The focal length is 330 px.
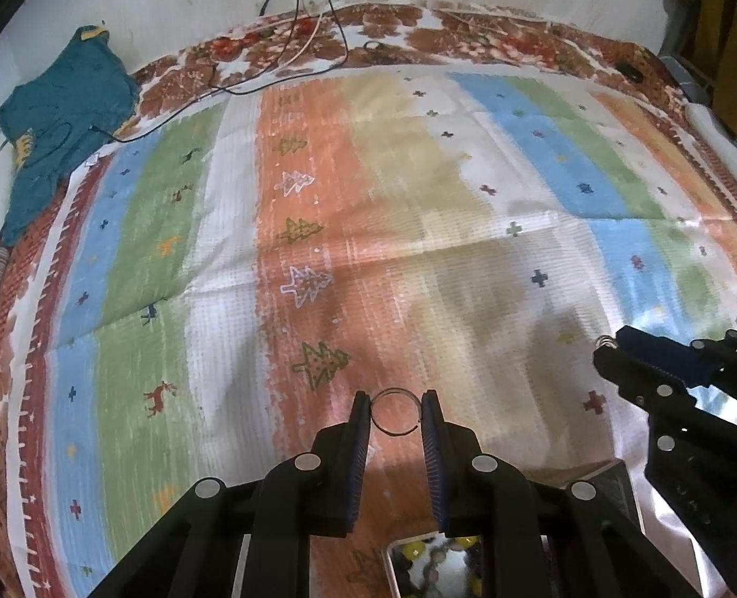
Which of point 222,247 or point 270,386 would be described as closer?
point 270,386

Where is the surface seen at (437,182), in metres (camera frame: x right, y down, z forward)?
(0.069, -0.120, 0.316)

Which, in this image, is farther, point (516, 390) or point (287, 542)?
point (516, 390)

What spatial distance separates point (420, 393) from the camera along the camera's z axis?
0.713ft

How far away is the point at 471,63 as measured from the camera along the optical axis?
0.51 m

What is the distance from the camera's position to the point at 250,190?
1.062ft

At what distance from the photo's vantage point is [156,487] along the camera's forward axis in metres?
0.18

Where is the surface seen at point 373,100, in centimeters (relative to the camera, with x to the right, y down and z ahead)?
(0.1, -28.5, 40.8)

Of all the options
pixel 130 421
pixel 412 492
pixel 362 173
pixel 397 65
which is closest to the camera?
pixel 412 492

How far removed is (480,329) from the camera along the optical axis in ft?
0.78

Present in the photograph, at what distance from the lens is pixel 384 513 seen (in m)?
0.18

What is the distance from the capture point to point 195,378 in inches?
8.72

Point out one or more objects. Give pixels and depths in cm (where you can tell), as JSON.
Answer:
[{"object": "striped cloth", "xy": [304, 227], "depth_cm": 29.5}, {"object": "thin wire hoop", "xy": [396, 412]}, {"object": "white bar", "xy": [730, 153]}]

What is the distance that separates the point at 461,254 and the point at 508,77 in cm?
48.3

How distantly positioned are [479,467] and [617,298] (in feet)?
0.89

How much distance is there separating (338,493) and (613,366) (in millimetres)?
136

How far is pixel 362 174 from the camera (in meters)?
0.33

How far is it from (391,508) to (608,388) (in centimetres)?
18.7
